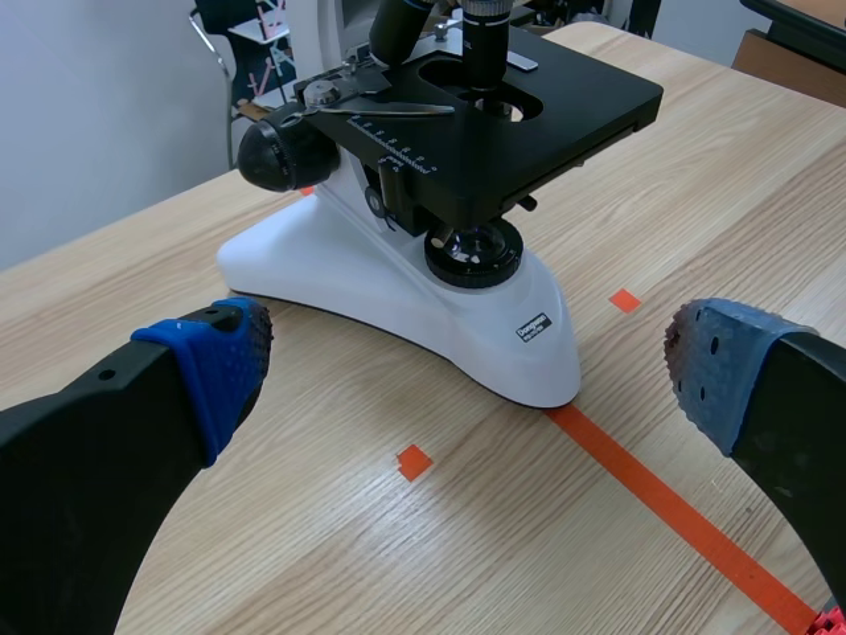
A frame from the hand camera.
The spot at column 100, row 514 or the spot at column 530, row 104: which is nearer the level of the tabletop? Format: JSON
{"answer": "spot at column 530, row 104"}
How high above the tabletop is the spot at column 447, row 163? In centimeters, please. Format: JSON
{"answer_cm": 18.5}
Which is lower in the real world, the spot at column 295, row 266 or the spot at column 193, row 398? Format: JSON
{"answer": "spot at column 295, row 266"}
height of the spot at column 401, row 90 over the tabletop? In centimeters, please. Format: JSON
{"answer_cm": 18.7}
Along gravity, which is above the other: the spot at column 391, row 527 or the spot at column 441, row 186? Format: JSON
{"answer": "spot at column 441, row 186"}
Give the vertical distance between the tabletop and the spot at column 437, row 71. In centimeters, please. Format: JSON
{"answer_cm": 18.1}
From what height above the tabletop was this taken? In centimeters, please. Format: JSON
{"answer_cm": 31.3}
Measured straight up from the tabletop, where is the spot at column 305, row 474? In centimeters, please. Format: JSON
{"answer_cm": 0.0}
